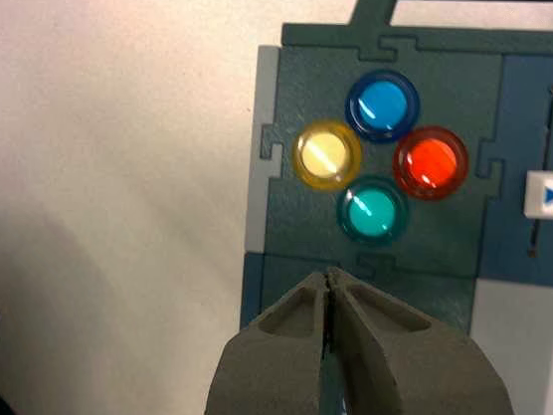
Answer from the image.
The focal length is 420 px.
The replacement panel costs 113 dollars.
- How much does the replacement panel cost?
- 113 dollars
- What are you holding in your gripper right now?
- Nothing that can be seen
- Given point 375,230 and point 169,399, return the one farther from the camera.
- Point 169,399.
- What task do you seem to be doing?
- I seem to be reaching toward a panel of coloured buttons, perhaps to press one.
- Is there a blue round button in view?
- Yes, there is.
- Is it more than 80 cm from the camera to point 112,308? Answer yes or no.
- No.
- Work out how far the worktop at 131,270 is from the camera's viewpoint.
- Roughly 32.5 cm.
